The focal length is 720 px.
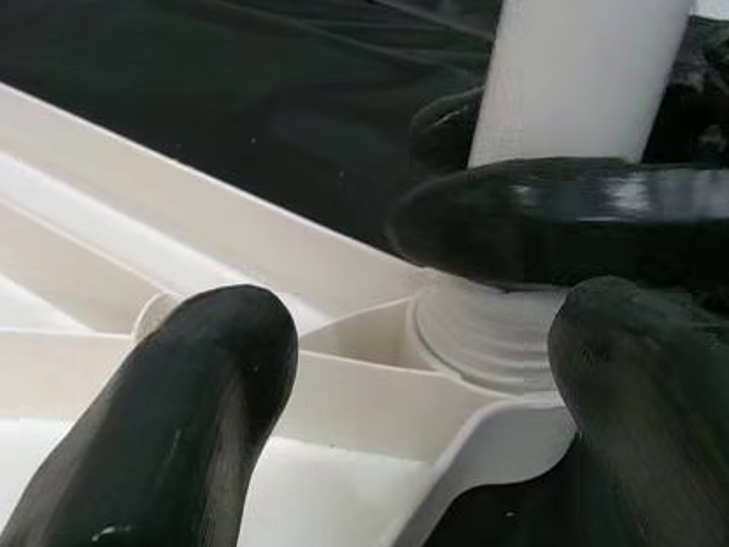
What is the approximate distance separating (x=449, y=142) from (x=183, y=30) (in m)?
0.274

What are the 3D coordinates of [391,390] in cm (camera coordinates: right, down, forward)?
(0.7, 2.8, 17.2)

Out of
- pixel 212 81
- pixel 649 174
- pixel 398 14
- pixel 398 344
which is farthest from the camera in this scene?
pixel 398 14

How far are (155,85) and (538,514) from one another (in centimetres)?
28.5

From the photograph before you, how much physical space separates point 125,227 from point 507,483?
0.492 feet

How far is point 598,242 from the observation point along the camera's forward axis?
134 millimetres

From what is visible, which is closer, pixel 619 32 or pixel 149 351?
pixel 149 351

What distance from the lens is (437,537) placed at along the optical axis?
17.2 centimetres

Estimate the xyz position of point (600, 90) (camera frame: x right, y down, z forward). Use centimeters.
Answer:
(5.1, -4.0, 15.2)

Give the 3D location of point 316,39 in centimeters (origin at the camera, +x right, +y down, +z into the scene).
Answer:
(-3.0, -14.5, 43.0)

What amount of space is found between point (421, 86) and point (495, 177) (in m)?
0.271

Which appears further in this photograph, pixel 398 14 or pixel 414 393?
pixel 398 14

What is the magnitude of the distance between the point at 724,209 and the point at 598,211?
2.4 centimetres

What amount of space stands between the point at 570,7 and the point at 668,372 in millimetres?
102

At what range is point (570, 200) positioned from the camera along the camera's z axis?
0.134 m

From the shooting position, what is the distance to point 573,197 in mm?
134

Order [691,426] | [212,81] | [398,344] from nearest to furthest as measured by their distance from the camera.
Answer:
[691,426] < [398,344] < [212,81]

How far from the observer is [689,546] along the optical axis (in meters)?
0.067

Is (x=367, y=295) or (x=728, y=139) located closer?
(x=728, y=139)

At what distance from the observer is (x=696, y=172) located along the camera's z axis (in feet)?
0.442

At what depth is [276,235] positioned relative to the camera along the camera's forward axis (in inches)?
8.73

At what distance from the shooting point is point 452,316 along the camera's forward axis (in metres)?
0.169

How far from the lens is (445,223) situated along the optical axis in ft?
0.467
